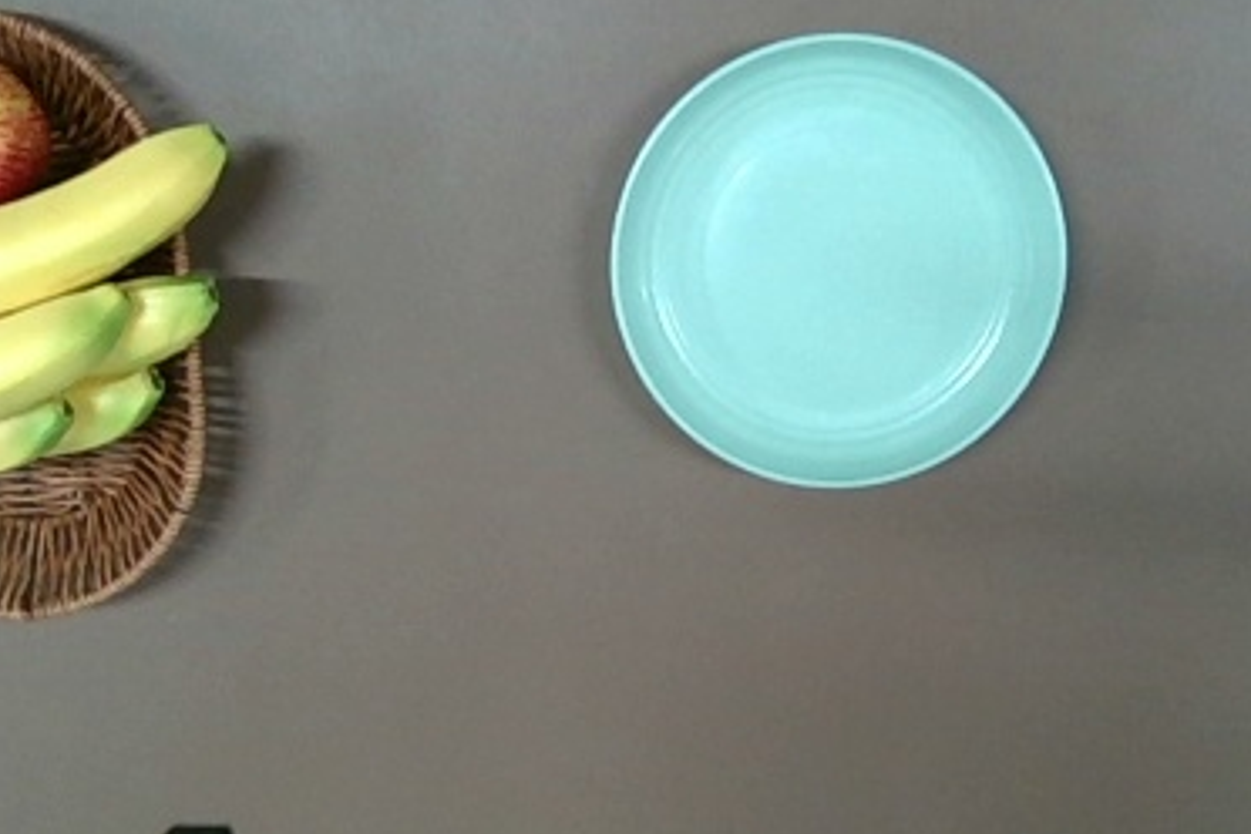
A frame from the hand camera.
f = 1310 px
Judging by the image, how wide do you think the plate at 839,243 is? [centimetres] 19.7 centimetres or so.
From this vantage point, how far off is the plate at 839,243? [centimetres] 58.5 centimetres, roughly.
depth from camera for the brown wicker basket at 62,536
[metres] About 0.624 metres.
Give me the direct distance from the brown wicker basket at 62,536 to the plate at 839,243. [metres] I'd say 0.395 metres.
